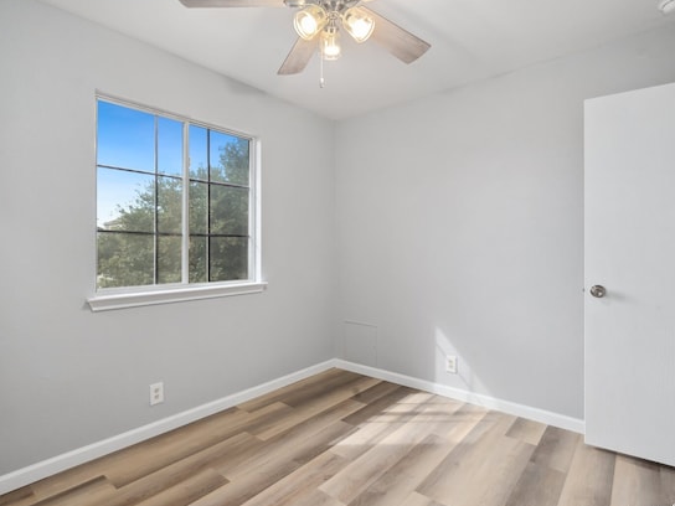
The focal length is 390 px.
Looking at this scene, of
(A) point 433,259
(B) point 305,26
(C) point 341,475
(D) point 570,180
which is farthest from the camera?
(A) point 433,259

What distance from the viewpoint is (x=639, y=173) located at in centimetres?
213

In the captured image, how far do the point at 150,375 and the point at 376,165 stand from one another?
2405mm

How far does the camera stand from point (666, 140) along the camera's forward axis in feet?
6.75

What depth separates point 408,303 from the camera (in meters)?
3.27

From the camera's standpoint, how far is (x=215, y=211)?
9.27 ft

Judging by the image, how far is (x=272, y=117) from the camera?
10.3 ft

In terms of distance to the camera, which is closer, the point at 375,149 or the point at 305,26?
the point at 305,26

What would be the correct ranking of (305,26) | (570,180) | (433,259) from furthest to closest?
1. (433,259)
2. (570,180)
3. (305,26)

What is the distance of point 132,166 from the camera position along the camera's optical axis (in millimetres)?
2364

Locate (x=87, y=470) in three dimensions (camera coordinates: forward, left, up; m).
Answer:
(2.00, 1.32, -1.15)

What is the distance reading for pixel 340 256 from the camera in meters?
3.72

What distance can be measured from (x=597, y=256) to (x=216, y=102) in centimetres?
262

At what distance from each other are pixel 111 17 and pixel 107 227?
3.75 feet

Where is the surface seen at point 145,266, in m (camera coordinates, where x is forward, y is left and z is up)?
(2.40, 1.21, -0.08)

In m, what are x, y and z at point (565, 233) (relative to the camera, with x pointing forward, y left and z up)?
(2.52, -1.46, 0.12)

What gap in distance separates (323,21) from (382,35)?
287 mm

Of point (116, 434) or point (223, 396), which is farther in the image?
point (223, 396)

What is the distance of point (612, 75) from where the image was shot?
2.37 metres

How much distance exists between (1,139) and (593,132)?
3.10m

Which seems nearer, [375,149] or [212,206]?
[212,206]

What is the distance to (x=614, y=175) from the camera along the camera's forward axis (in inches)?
86.2

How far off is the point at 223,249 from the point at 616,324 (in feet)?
8.33
